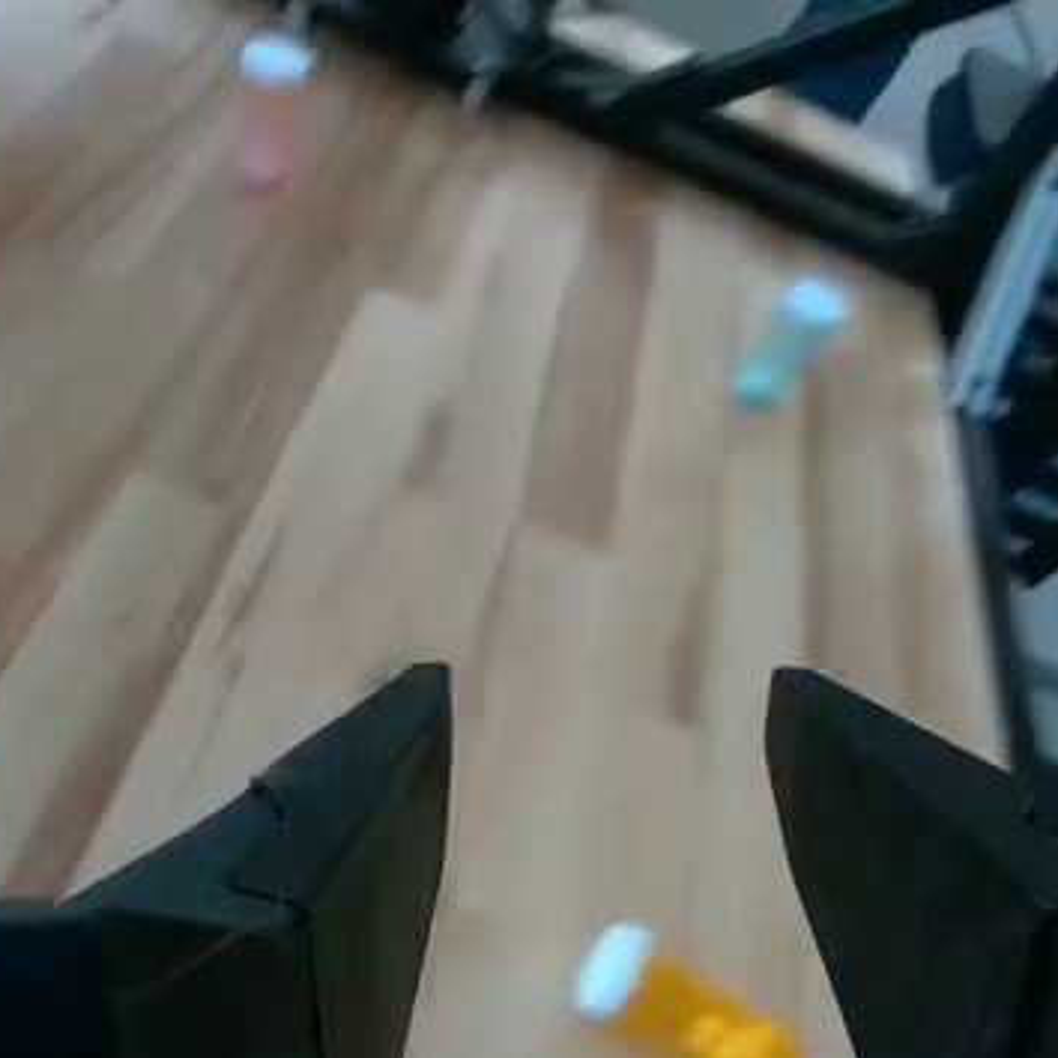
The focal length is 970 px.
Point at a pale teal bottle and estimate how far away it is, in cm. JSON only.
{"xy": [814, 312], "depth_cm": 43.3}
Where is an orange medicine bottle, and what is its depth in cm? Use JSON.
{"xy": [641, 996], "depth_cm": 27.5}
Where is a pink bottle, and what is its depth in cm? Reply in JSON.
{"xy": [276, 58], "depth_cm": 40.0}
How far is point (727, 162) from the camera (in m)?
0.578
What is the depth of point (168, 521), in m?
0.326
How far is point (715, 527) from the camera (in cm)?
41.7
